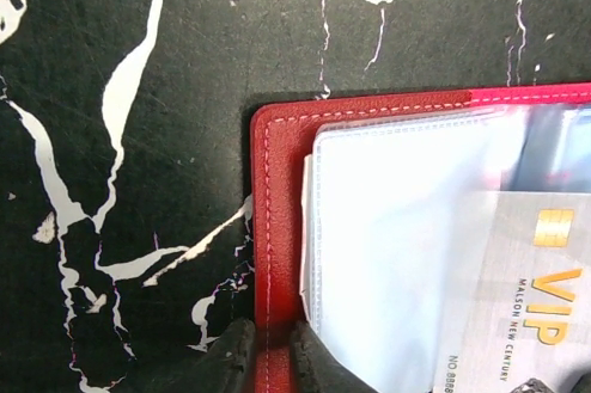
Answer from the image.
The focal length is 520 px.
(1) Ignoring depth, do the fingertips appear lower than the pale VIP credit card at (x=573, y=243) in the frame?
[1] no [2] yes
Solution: 2
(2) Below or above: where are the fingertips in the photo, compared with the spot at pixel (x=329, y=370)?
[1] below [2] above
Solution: 2
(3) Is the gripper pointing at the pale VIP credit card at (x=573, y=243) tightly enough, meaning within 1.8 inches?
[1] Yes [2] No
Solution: 2
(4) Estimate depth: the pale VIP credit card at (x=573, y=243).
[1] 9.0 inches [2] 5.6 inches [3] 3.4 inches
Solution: 2
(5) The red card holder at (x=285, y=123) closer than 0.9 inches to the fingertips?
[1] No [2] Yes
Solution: 1
